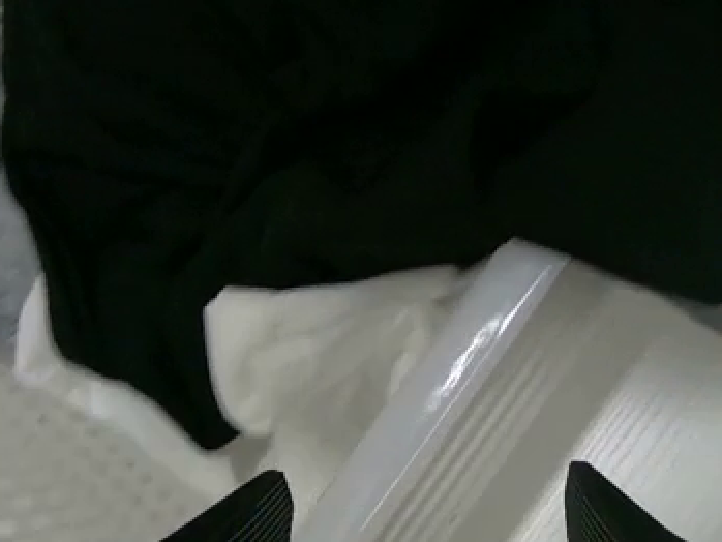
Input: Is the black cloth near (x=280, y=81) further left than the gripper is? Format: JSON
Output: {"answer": true}
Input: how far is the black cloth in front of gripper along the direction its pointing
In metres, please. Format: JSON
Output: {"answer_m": 0.155}
